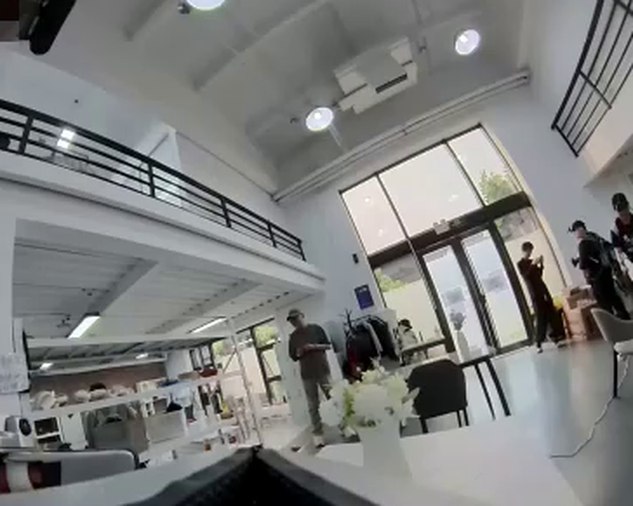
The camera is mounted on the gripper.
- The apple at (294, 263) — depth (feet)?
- I can't spot any apple.
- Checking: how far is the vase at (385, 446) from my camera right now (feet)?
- 1.1 feet.
